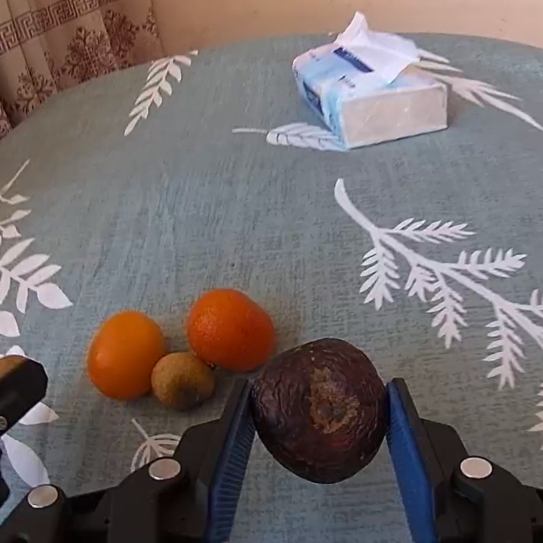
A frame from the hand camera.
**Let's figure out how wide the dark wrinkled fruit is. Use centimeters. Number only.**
3.8

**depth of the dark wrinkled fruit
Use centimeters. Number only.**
10.6

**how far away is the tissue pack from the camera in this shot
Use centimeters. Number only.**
27.5

